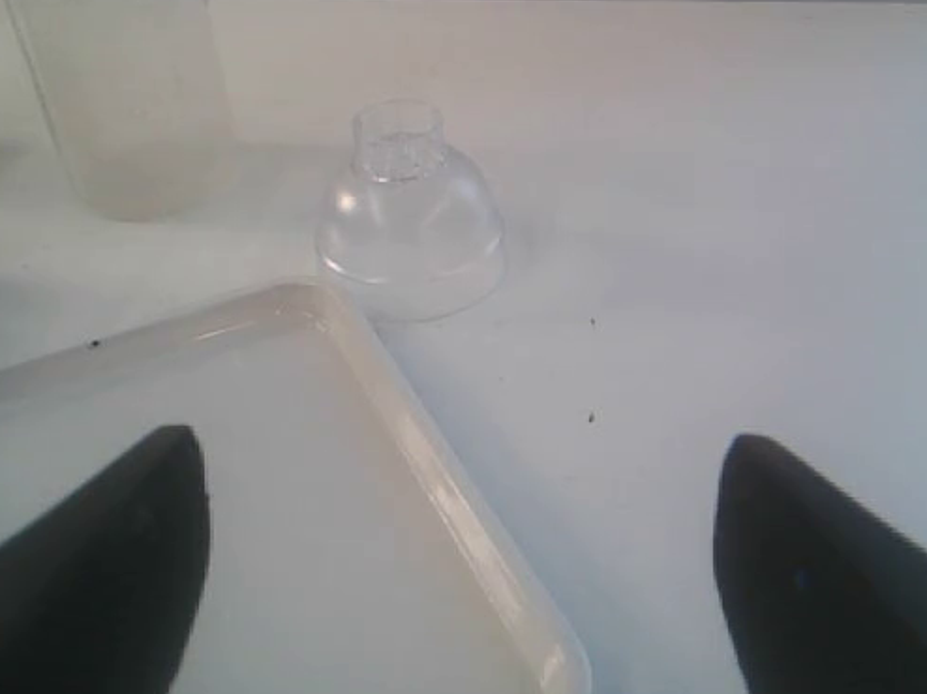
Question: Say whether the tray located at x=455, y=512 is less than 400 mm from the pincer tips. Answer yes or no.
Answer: yes

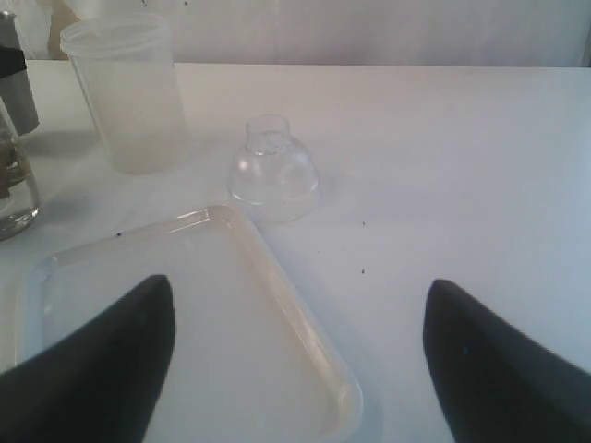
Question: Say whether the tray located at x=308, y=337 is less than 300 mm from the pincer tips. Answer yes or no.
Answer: yes

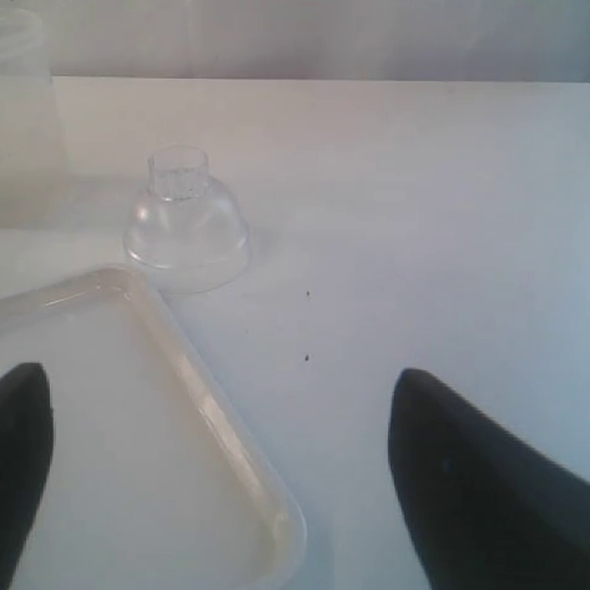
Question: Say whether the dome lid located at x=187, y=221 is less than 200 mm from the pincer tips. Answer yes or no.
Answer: no

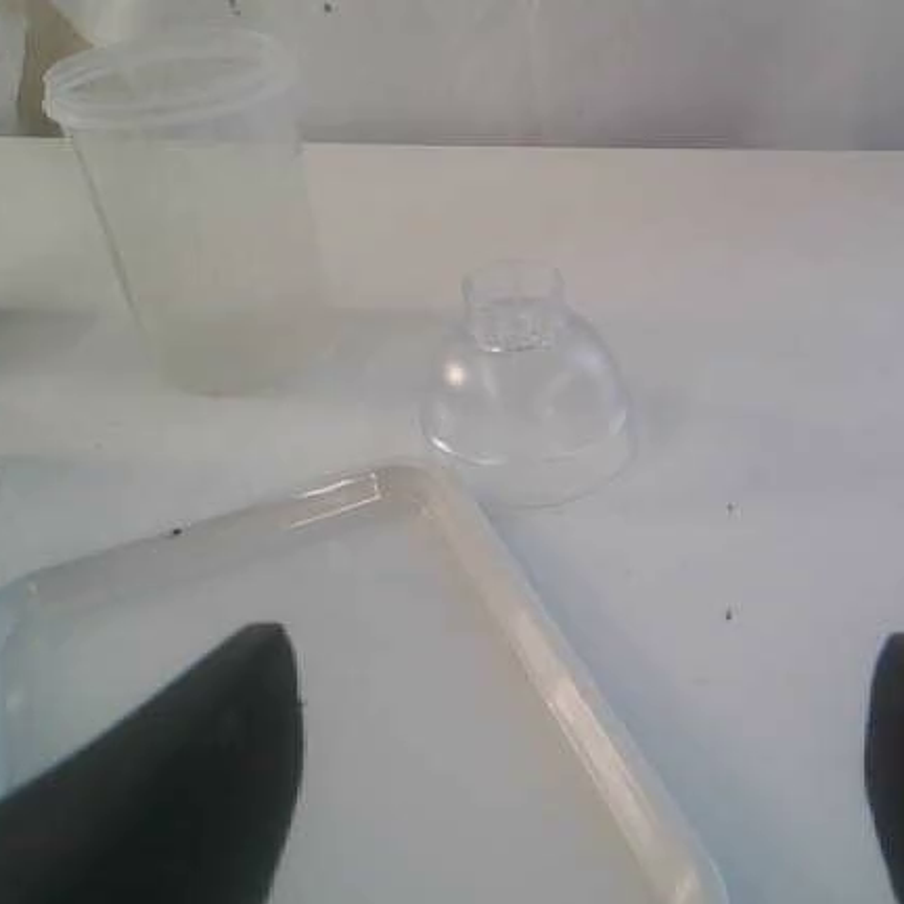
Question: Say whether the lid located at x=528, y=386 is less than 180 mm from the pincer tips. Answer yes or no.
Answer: no

